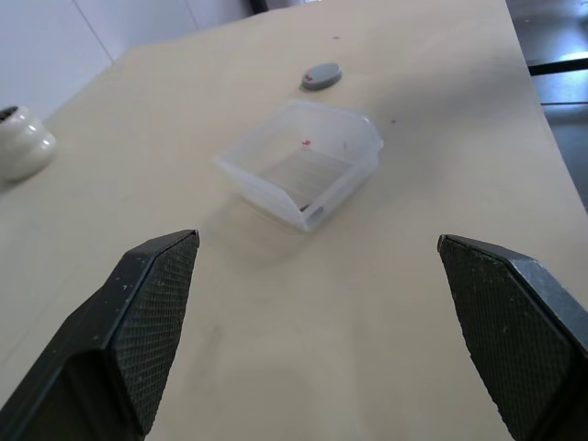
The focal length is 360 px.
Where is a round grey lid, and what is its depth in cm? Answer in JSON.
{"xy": [322, 77], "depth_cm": 47.0}
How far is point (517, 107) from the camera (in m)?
0.320
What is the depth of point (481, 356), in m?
0.079
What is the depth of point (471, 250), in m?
0.086
